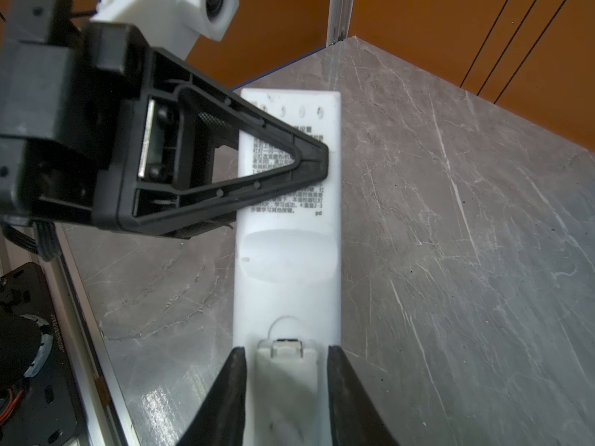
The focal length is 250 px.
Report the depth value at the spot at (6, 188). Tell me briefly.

2.5 inches, roughly.

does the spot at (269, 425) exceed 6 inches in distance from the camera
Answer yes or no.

No.

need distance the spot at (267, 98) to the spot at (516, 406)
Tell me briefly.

Straight line: 12.9 inches.

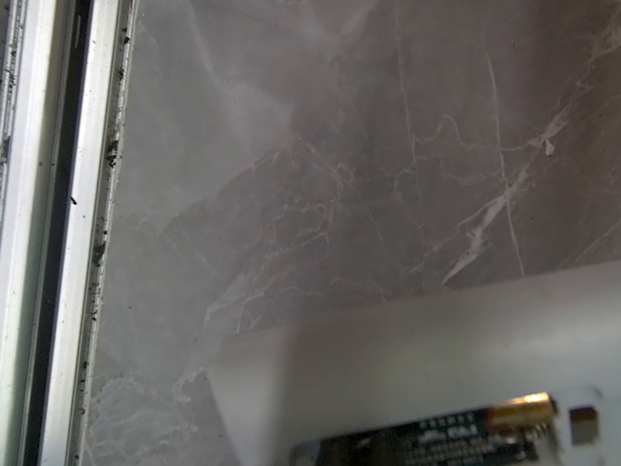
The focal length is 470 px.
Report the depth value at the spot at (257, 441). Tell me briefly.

3.7 inches, roughly.

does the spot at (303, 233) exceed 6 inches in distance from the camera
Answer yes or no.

Yes.

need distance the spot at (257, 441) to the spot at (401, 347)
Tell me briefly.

Straight line: 1.2 inches.

